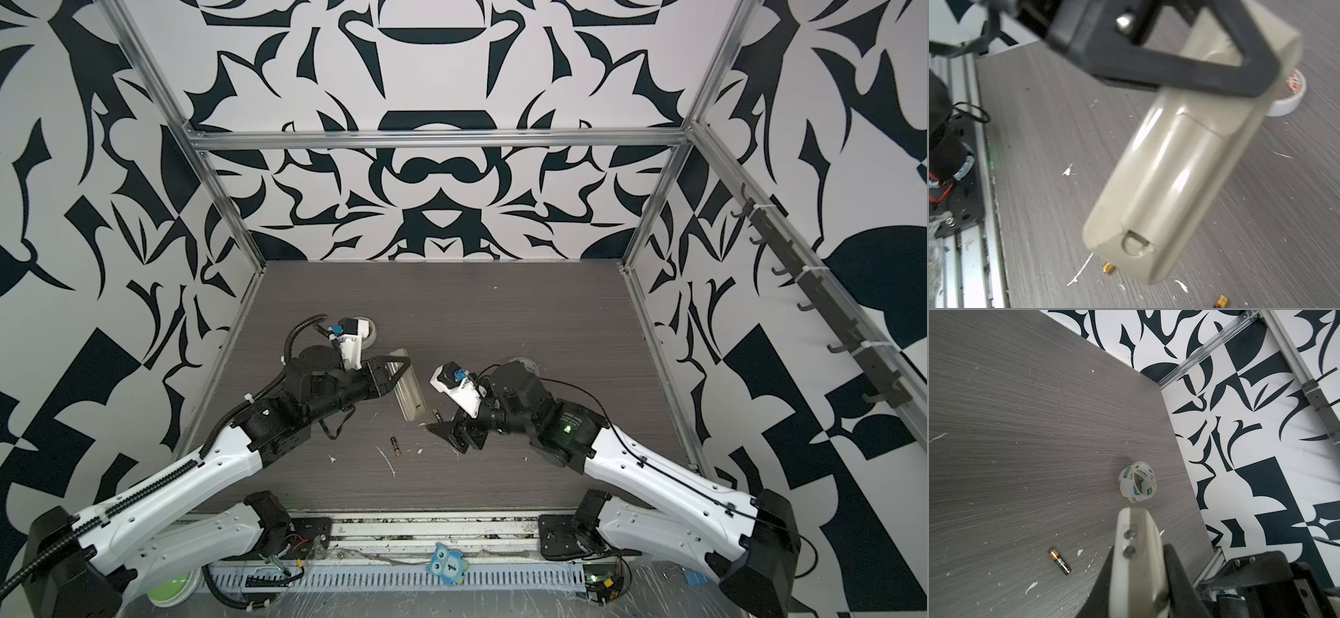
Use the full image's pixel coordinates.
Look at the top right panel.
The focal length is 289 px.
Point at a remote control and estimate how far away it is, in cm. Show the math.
Location: (1171, 176)
Edge pixels: (1148, 111), (1235, 164)
Apparent size = √((1235 - 1148)² + (164 - 111)²) = 102 px
True size ≈ 4.7 cm
Distance = focal length × true size / apparent size = 289 × 4.7 / 102 = 13.3 cm
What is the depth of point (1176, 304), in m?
0.300
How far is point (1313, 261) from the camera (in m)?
0.312
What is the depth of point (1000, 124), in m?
0.465
